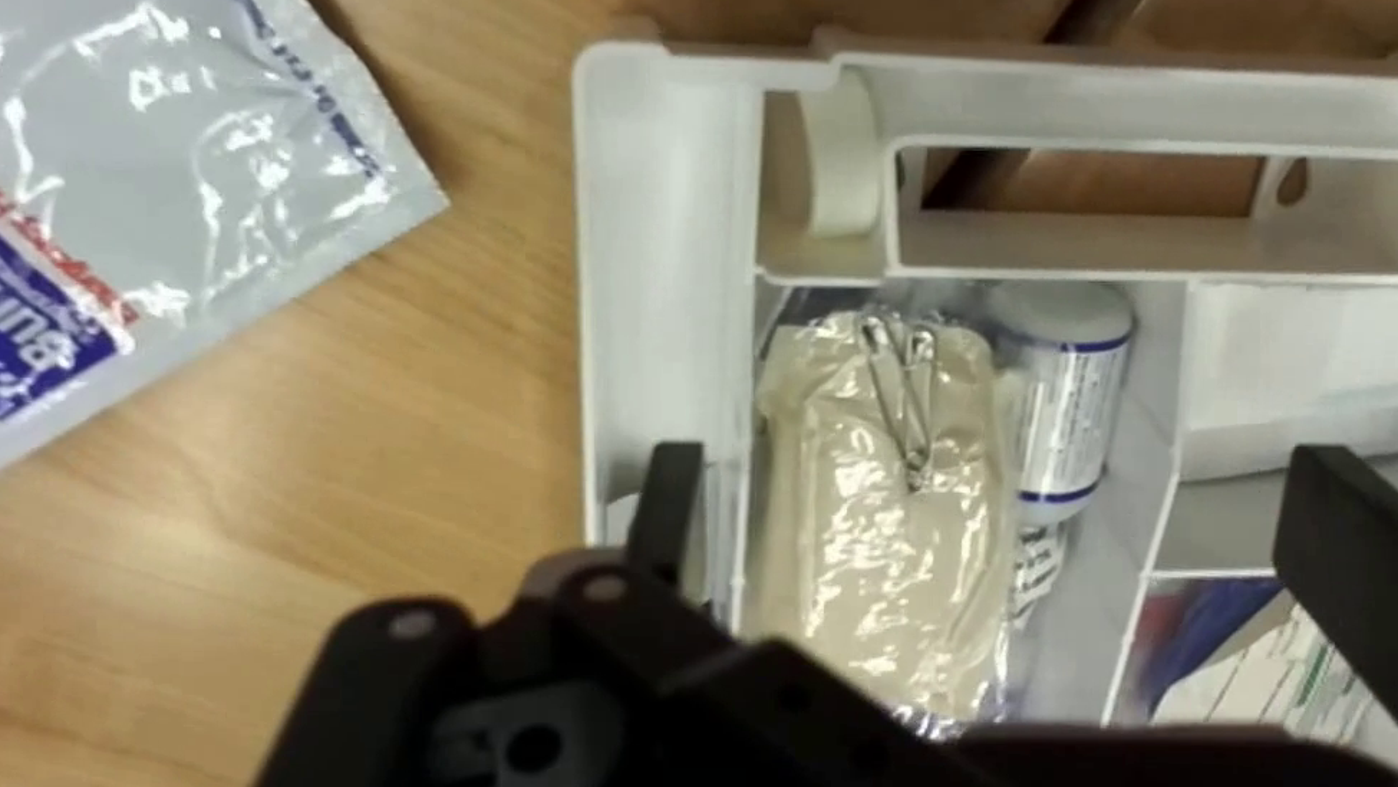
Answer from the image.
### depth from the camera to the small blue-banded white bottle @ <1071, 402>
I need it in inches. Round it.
That's 9 inches.

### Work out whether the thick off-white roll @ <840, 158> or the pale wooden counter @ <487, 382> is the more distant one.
The pale wooden counter is further away.

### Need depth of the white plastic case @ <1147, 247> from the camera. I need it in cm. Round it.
I'd estimate 23 centimetres.

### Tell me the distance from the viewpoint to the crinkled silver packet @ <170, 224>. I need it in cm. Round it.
Somewhere near 22 centimetres.

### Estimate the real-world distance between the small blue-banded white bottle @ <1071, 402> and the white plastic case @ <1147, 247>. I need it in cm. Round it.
4 centimetres

